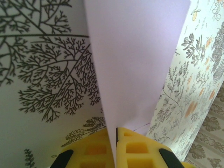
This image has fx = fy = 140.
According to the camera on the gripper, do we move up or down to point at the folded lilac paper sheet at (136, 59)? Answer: up
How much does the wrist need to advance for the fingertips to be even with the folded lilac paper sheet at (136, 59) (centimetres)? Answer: 2.7 cm
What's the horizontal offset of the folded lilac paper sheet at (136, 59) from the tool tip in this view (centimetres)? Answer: right: 1.5 cm
